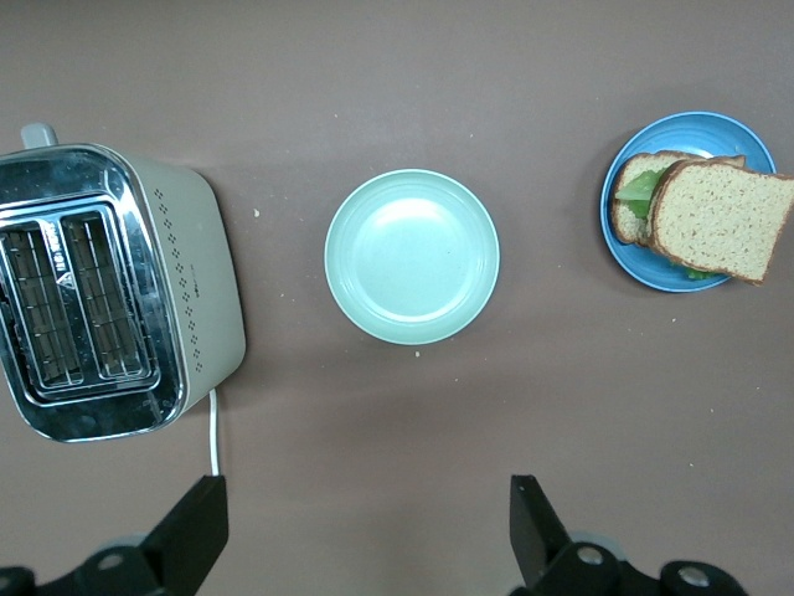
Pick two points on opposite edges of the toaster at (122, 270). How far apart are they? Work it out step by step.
Actual span ≈ 23.7 cm
Opposite edges: (122, 154), (122, 435)
Span in pixels = 435 - 154 = 281 px
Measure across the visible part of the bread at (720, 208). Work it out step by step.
Actual span ≈ 10.9 cm
Opposite edges: (705, 270), (732, 165)
Span in pixels = √((732 - 705)² + (270 - 165)²) = 108 px
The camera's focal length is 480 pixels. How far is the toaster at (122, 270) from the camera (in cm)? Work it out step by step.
Distance from the camera = focal length · actual span / span in pixels = 480 · 23.7 / 281 = 40.5 cm
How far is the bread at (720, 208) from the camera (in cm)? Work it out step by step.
Distance from the camera = focal length · actual span / span in pixels = 480 · 10.9 / 108 = 48.4 cm
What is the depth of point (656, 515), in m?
0.620
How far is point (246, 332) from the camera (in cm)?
58.6
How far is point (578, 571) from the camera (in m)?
0.099
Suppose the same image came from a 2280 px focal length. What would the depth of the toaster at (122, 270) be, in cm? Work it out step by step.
Distance from the camera = focal length · actual span / span in pixels = 2280 · 23.7 / 281 = 192.3 cm
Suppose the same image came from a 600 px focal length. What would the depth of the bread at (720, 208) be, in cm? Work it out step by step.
Distance from the camera = focal length · actual span / span in pixels = 600 · 10.9 / 108 = 60.6 cm
